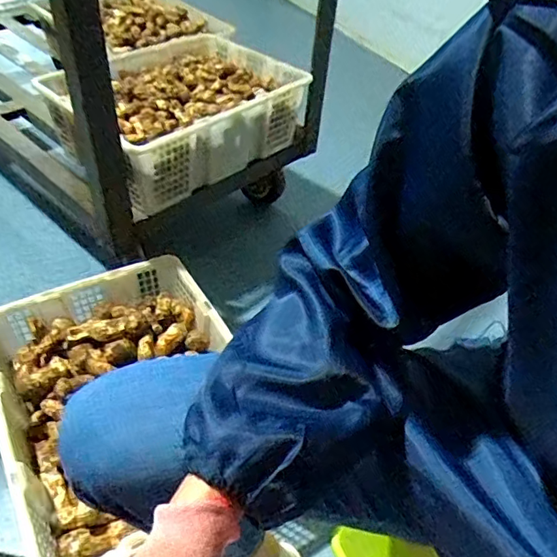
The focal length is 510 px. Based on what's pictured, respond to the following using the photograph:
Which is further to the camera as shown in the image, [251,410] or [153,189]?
[153,189]

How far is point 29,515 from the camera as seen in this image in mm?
637

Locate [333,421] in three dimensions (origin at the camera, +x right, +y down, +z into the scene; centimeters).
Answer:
(3.6, 9.3, 33.3)

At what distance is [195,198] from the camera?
1.033 m

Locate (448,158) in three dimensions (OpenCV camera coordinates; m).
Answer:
(0.092, -0.065, 0.278)

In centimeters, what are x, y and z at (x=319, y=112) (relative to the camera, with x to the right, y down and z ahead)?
(9.7, -39.2, 121.5)

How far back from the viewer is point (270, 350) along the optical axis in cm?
35.7

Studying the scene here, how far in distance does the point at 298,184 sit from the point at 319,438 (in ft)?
3.447

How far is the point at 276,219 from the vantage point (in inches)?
52.05

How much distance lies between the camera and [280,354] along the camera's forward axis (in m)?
0.354

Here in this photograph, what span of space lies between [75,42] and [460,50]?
59.2 centimetres

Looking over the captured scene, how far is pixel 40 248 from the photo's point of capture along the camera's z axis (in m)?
1.207

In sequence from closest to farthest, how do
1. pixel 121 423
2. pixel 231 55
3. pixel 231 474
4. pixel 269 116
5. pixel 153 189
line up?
pixel 231 474
pixel 121 423
pixel 153 189
pixel 269 116
pixel 231 55

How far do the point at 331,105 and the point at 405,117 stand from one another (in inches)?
40.61

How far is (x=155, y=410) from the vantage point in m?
0.363

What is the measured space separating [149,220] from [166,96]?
24.4cm

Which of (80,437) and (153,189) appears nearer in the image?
(80,437)

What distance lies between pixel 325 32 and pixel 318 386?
93.4 centimetres

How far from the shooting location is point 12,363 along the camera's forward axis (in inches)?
33.88

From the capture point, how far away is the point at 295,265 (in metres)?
0.382

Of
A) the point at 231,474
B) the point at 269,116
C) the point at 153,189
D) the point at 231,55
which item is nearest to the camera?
the point at 231,474

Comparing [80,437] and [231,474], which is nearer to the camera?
[231,474]

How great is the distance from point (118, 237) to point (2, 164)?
1.953ft
